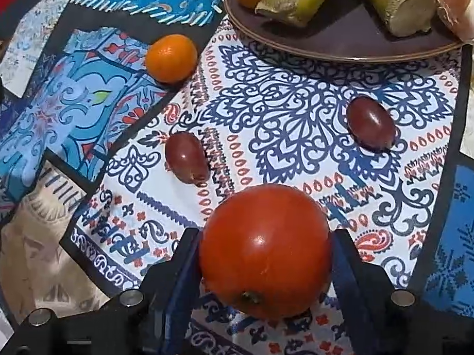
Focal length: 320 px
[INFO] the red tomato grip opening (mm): 45
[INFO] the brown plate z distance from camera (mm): 184
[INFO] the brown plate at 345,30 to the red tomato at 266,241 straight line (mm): 149
